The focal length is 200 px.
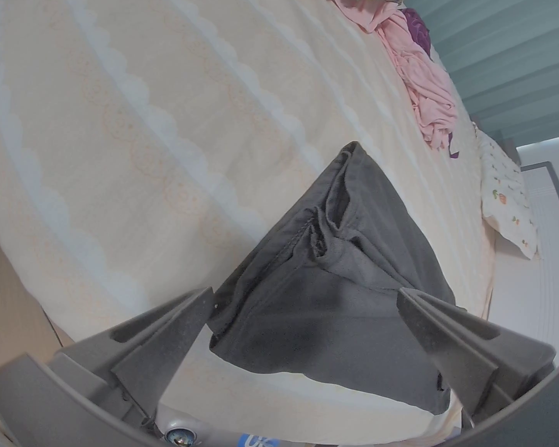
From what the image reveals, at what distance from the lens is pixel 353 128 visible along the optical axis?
7.25 inches

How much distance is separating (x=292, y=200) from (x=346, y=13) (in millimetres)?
335

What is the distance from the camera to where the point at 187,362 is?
0.344ft

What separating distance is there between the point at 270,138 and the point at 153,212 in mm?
93

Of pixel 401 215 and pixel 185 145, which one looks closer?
pixel 185 145

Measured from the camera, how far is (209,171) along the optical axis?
0.118 m

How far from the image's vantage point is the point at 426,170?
274 millimetres

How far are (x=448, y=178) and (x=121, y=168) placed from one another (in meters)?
0.525

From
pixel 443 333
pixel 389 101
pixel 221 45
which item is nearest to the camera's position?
pixel 443 333

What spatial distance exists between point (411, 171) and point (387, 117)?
0.084 meters

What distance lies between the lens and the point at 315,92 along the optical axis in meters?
0.161

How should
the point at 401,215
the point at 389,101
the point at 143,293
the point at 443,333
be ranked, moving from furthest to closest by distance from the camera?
the point at 389,101 → the point at 401,215 → the point at 143,293 → the point at 443,333

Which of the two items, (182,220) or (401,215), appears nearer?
(182,220)

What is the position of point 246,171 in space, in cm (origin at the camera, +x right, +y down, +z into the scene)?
(-2.3, -3.4, 13.0)

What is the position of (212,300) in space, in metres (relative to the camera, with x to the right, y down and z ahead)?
(-0.035, 0.040, 0.101)

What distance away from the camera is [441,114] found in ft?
0.819

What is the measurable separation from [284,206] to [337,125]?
0.329 feet

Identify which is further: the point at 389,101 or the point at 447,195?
the point at 447,195

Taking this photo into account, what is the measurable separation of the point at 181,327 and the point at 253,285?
0.055 meters

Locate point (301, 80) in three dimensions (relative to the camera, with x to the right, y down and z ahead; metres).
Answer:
(0.017, -0.130, 0.153)

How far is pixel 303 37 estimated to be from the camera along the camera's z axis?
156 mm

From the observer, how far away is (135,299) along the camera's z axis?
95 mm

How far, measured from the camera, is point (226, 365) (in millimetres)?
115
